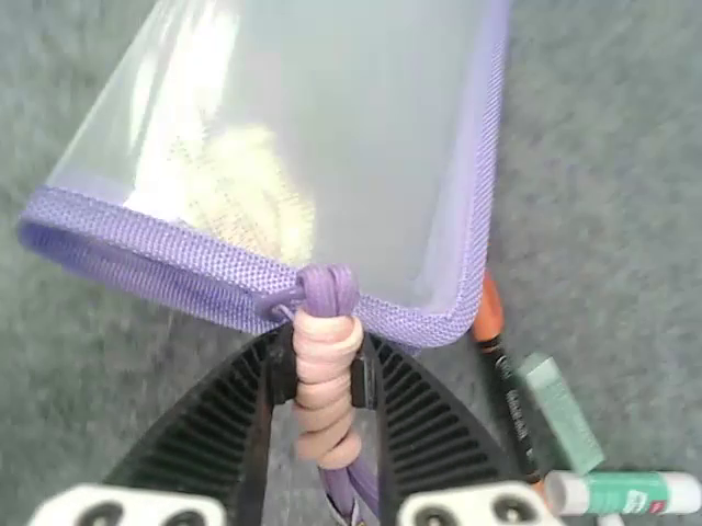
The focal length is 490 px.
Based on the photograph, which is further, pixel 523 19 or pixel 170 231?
pixel 523 19

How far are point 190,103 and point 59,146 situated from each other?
5.8cm

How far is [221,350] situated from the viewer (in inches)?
8.69

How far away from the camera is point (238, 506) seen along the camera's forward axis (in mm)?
78

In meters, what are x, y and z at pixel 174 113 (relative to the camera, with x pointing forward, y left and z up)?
(0.211, 0.080, 0.064)

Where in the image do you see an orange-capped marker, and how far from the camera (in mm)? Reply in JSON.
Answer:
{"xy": [488, 316], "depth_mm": 240}

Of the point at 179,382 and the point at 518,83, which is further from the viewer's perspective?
the point at 518,83

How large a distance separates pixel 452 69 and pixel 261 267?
0.154 m

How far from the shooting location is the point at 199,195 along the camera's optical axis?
20.4cm

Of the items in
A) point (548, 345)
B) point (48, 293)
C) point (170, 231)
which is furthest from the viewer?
point (548, 345)

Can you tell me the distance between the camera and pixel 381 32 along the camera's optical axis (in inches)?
9.31

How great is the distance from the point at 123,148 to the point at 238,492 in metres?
0.172

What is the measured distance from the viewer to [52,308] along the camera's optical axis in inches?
8.16

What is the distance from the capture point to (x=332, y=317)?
0.122 metres

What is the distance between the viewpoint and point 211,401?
3.90 inches

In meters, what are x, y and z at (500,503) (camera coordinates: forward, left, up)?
(0.075, -0.021, -0.036)

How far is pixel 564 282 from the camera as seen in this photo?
0.859 ft

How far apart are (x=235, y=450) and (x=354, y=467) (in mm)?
57
